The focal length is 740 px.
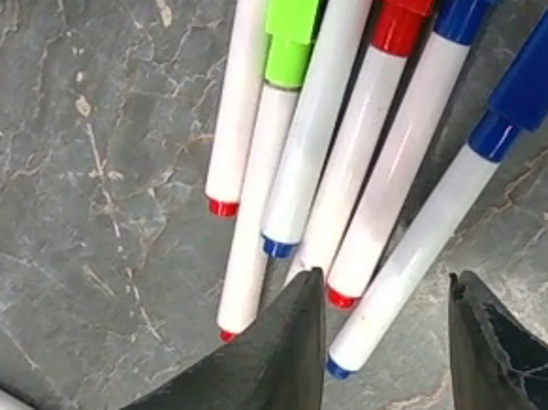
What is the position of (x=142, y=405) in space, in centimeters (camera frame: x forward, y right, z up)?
(8.6, -1.5, -2.3)

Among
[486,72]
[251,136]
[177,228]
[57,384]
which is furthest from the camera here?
[57,384]

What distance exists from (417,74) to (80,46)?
0.092 m

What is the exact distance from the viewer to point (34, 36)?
0.206 m

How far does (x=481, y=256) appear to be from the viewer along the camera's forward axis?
0.171m

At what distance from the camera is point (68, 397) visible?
0.240 metres

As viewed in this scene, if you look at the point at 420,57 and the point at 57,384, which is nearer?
the point at 420,57

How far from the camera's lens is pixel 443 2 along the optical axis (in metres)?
0.150

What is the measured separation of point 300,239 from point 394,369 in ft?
0.142

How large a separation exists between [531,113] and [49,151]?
0.133 m

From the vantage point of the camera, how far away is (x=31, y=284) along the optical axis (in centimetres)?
23.2

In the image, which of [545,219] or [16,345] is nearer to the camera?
[545,219]

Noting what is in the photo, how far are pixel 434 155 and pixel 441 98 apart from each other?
1.7 centimetres

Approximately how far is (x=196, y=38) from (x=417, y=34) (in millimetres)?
56

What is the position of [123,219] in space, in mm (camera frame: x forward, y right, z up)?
(211, -40, -4)

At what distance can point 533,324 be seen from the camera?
0.170 metres

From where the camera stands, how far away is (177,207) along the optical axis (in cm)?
20.3

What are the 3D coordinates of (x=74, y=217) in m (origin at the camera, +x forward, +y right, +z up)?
(0.218, -0.055, -0.003)

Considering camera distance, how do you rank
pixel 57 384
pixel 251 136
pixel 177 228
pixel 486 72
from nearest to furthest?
pixel 486 72 < pixel 251 136 < pixel 177 228 < pixel 57 384

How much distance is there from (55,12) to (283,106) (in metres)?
0.070

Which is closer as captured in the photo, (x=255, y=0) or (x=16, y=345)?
(x=255, y=0)

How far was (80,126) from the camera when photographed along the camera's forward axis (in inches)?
8.19

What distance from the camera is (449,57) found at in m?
0.152
